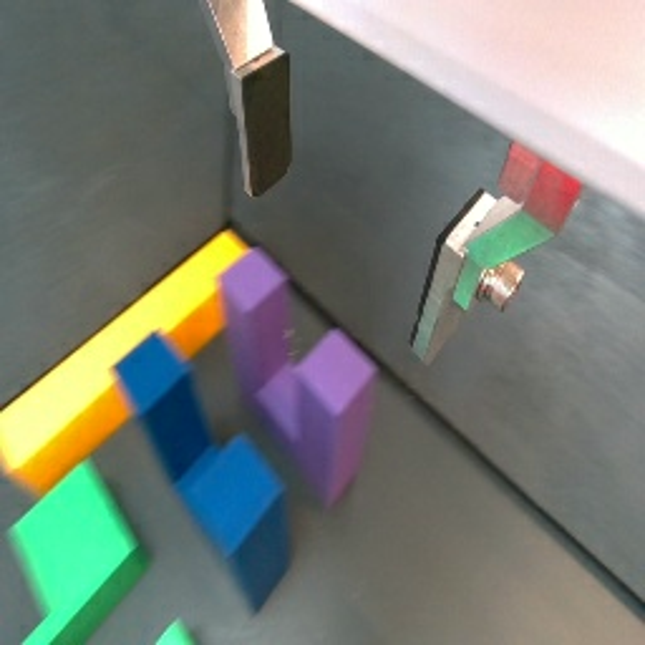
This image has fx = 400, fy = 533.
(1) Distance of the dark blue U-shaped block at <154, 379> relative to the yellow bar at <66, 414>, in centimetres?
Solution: 10.6
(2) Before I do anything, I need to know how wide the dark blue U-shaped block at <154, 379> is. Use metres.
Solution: 0.028
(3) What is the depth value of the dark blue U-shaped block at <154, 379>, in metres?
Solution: 0.201
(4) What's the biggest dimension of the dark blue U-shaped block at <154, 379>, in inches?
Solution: 2.7
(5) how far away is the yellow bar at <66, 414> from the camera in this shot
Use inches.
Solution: 10.3
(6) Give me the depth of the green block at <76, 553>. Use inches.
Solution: 8.9
